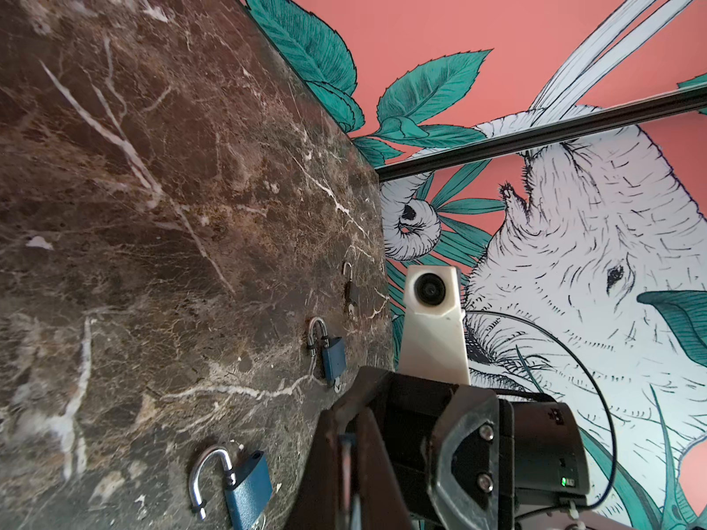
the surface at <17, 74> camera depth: 13.8 cm.
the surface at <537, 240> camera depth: 69.2 cm.
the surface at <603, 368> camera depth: 63.1 cm.
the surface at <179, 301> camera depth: 20.7 cm.
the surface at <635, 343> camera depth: 61.5 cm.
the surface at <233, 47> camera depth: 28.6 cm.
